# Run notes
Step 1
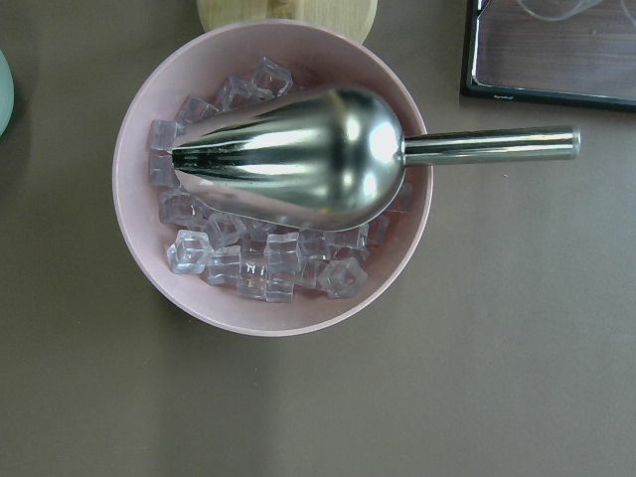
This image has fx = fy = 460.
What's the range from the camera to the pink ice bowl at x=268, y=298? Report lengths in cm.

The depth is 33.3 centimetres.

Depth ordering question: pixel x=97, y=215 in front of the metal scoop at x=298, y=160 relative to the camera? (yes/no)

No

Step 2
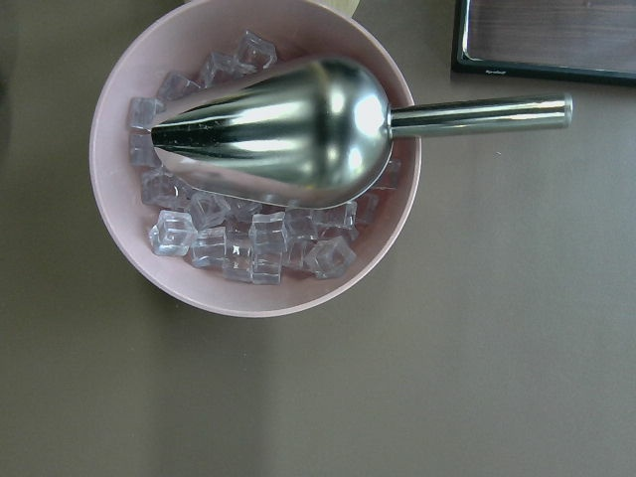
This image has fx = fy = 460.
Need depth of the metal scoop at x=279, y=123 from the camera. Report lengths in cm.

26.6 centimetres, roughly.

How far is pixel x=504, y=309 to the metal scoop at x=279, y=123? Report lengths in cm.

It comes to 23.7 centimetres.

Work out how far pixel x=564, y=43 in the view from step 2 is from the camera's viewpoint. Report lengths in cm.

The camera is 37.3 centimetres from pixel x=564, y=43 in the view from step 2.

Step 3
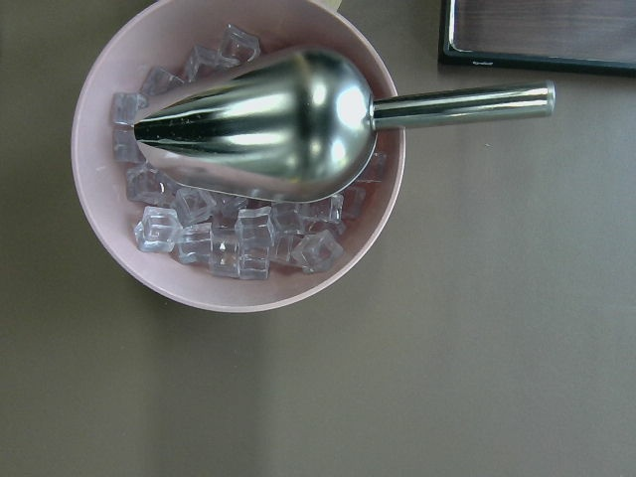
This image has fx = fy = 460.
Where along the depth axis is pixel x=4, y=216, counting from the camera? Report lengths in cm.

The camera is 37.2 centimetres from pixel x=4, y=216.

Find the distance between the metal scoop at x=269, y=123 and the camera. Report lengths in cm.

I'd estimate 26.3 centimetres.

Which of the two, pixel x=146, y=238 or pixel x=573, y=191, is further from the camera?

The farther one is pixel x=573, y=191.

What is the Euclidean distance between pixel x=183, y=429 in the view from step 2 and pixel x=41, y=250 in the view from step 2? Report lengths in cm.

roughly 18.5 centimetres

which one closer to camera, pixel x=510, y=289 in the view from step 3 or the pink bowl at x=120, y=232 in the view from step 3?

That would be the pink bowl at x=120, y=232 in the view from step 3.

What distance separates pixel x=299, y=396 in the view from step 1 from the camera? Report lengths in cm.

Around 37.7 centimetres.

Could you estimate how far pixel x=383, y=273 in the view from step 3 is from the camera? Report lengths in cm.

I'd say 37.0 centimetres.

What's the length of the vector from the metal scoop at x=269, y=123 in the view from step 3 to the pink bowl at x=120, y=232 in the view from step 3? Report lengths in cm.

I get 12.0 centimetres.

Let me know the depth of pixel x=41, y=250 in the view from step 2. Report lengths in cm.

Looks like 37.3 centimetres.

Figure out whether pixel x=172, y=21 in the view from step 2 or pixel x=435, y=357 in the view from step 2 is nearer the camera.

The closer one is pixel x=172, y=21 in the view from step 2.

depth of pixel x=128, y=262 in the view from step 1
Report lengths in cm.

Close to 38.2 centimetres.

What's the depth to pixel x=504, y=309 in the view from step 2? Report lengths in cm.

Roughly 37.1 centimetres from the viewpoint.

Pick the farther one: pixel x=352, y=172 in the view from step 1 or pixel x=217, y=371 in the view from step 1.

Probably pixel x=217, y=371 in the view from step 1.

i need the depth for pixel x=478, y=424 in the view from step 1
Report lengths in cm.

Estimated at 37.5 centimetres.

